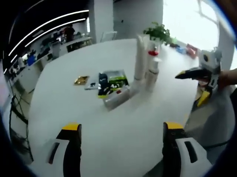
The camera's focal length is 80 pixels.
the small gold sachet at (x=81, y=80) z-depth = 34 cm
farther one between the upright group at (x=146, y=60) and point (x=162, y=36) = Point (x=162, y=36)
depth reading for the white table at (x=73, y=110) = 22 cm
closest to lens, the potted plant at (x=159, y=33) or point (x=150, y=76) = Point (x=150, y=76)
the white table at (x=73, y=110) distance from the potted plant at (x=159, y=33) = 103 cm
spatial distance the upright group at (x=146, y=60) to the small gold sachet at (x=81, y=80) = 29 cm
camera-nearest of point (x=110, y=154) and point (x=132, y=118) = Point (x=110, y=154)
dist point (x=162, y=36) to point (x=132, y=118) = 94 cm
